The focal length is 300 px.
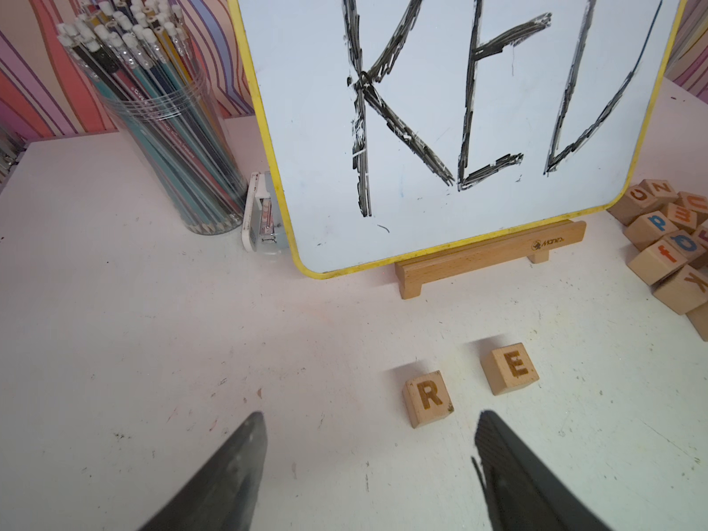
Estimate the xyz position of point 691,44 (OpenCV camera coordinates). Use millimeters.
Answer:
(678, -416, 548)

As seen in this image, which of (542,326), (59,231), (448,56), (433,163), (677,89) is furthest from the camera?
(677,89)

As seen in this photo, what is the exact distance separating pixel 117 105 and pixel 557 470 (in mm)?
423

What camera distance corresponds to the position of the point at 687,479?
21.3 centimetres

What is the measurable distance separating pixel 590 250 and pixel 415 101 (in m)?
0.274

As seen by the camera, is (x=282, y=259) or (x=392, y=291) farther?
(x=282, y=259)

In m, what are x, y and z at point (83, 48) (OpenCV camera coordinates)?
(-0.175, -0.132, 0.201)

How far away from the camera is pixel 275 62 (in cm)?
18.1

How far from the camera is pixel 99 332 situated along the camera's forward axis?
291 mm

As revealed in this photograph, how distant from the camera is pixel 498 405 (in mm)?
246

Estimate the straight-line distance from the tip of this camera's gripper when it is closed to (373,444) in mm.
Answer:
161

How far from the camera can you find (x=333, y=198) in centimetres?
22.7

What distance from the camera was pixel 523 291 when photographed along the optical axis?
0.989ft

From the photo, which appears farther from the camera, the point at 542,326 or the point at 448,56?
the point at 542,326

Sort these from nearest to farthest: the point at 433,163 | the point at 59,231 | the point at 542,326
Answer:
the point at 433,163
the point at 542,326
the point at 59,231

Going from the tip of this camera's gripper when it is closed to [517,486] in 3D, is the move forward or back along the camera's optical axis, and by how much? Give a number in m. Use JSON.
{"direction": "back", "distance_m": 0.027}

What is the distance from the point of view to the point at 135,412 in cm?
25.3

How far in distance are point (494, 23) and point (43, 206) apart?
0.510 m

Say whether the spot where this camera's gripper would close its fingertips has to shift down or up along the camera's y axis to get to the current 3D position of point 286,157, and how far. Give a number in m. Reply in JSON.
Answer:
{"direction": "up", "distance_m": 0.119}

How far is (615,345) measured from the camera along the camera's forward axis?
0.269 metres

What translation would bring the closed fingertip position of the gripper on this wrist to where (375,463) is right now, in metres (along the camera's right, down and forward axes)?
(0.011, 0.092, 0.132)

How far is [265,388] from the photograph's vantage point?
259 mm

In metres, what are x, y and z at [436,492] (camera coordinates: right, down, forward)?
(0.061, 0.156, 0.217)

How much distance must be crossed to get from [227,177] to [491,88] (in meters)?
0.258

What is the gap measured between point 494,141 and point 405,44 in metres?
0.102

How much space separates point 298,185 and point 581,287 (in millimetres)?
304

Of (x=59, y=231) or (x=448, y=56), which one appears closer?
(x=448, y=56)
